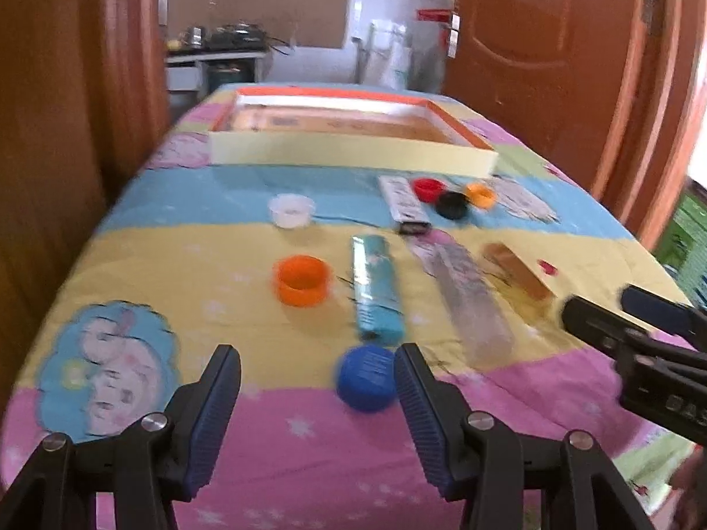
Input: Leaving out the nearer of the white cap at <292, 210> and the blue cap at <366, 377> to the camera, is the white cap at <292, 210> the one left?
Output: yes
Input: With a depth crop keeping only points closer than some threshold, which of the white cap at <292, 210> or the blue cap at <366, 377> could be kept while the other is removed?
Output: the blue cap
